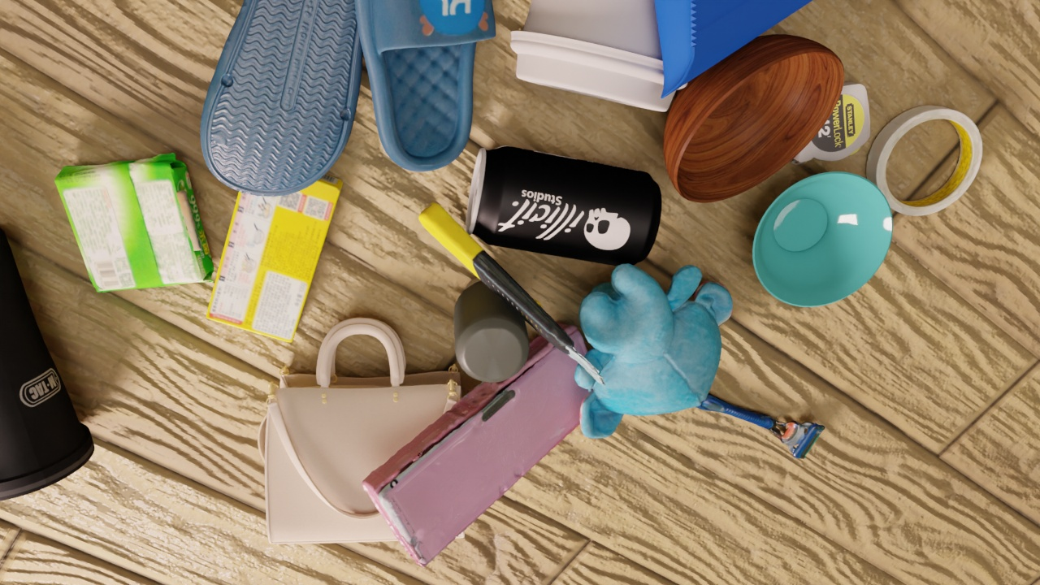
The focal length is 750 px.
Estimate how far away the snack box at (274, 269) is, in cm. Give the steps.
Edges: (330, 176), (280, 340)
True size parallel to the image plane: about 14.4 cm
Size in the image = sqrt((330 - 280)^2 + (340 - 176)^2) = 171 px
Distance = focal length * true size / size in the image = 750 * 14.4 / 171 = 63.2 cm
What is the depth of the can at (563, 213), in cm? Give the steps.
Edges: (468, 191), (659, 225)
True size parallel to the image plane: about 15.7 cm
Size in the image = sqrt((659 - 468)^2 + (225 - 191)^2) = 194 px
Distance = focal length * true size / size in the image = 750 * 15.7 / 194 = 60.7 cm
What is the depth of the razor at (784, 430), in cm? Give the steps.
Edges: (698, 407), (817, 439)
True size parallel to the image plane: about 12.3 cm
Size in the image = sqrt((817 - 698)^2 + (439 - 407)^2) = 123 px
Distance = focal length * true size / size in the image = 750 * 12.3 / 123 = 75.0 cm
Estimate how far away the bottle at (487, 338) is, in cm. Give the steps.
Edges: (480, 281), (480, 381)
True size parallel to the image plane: about 8.4 cm
Size in the image = 381 - 281 = 100 px
Distance = focal length * true size / size in the image = 750 * 8.4 / 100 = 63.0 cm
